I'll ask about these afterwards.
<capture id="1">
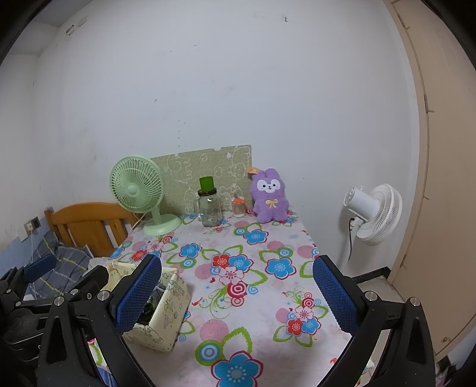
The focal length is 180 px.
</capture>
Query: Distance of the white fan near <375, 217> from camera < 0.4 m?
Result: No.
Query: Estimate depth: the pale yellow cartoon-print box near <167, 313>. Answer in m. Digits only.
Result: 0.258
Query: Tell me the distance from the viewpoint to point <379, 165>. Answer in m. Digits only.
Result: 0.732
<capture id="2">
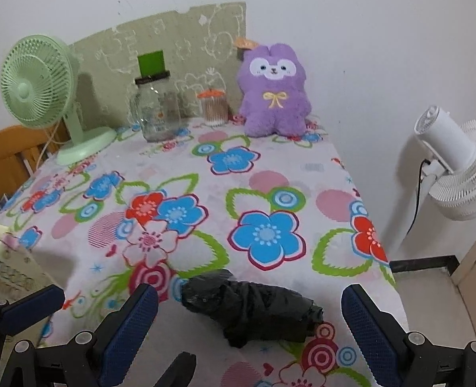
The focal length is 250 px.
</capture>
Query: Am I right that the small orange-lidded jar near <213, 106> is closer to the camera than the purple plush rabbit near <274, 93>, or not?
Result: No.
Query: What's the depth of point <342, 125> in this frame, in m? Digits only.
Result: 0.575
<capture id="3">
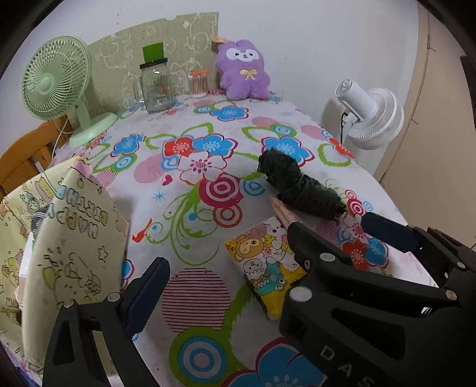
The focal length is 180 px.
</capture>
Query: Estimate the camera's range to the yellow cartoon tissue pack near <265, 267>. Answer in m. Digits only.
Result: 0.124
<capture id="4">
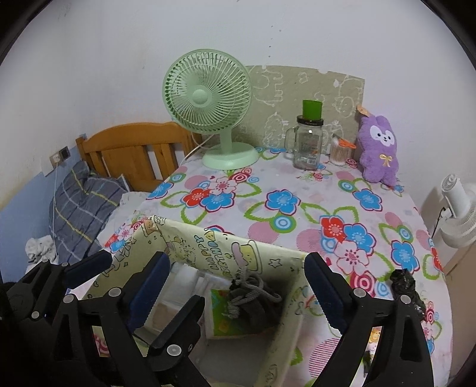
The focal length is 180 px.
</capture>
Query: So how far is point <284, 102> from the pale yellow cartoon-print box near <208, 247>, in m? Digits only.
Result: 0.506
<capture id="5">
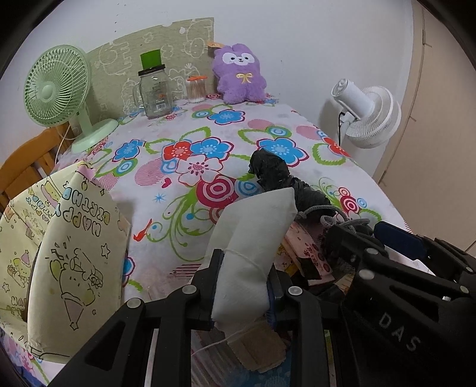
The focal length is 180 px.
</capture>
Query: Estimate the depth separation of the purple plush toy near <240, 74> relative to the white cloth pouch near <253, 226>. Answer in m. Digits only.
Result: 0.290
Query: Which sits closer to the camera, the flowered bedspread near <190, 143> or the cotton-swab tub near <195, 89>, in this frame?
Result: flowered bedspread
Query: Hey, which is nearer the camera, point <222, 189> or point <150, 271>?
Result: point <150, 271>
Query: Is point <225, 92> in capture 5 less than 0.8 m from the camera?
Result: Yes.
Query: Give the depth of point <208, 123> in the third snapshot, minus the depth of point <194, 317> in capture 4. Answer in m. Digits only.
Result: 0.230
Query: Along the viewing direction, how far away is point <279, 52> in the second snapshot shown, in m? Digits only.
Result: 0.452
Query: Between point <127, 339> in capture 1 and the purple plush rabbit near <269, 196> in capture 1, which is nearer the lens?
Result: point <127, 339> in capture 1
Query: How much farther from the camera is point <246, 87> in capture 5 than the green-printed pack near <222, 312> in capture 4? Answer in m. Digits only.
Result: 0.244
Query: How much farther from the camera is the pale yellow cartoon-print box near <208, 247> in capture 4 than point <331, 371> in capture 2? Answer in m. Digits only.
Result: 0.064
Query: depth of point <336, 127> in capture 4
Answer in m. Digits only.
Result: 0.490
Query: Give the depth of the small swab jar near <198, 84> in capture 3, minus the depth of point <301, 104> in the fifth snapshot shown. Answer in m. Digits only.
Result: -0.210
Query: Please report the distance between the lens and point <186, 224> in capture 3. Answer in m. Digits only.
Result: 0.176
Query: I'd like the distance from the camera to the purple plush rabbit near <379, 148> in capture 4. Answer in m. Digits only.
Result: 0.373
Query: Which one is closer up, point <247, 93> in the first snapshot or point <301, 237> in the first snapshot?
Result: point <301, 237> in the first snapshot
